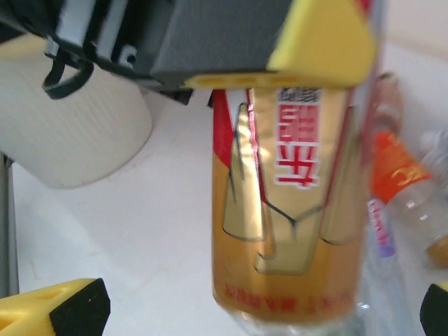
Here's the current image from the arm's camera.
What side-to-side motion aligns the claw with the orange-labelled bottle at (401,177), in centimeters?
Something like 13.7 cm right.
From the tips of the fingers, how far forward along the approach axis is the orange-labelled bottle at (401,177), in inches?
8.6 in along the approach axis.
